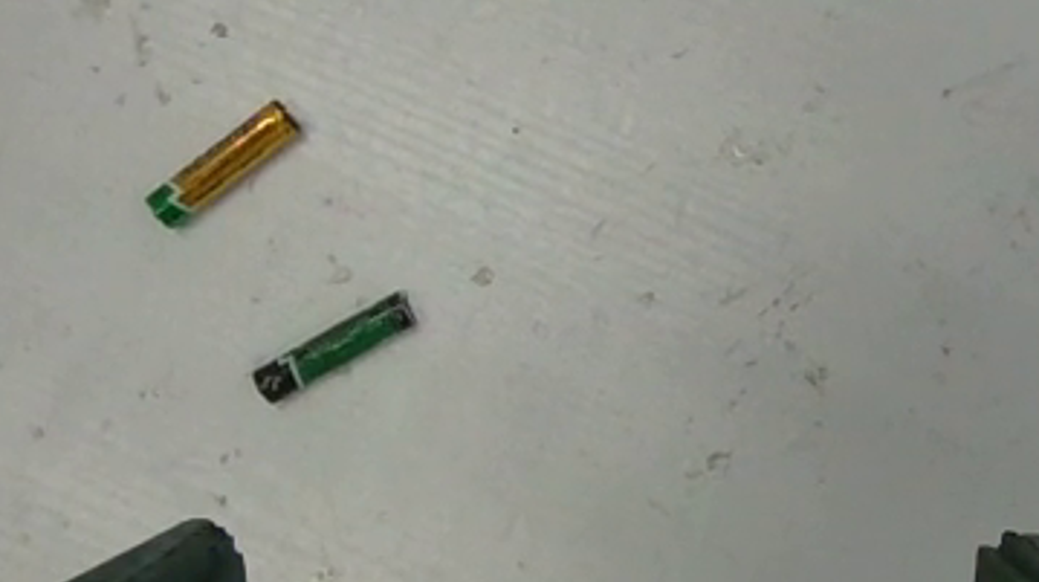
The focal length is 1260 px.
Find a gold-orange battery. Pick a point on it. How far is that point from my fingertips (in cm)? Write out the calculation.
Where the fingertips would meet: at (607, 543), depth ≈ 14.9 cm
Gold-orange battery: at (204, 180), depth ≈ 32.0 cm
Ahead = object depth - fingertip depth = 32.0 - 14.9 = 17.1 cm
Right of the fingertips ≈ -10.6 cm
Down from the fingertips ≈ -7.1 cm
Distance = √(ahead² + right² + down²) = √(17.1² + (-10.6)² + (-7.1)²) = 21.3 cm
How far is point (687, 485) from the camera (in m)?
0.329
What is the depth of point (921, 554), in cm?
33.0
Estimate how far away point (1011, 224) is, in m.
0.331
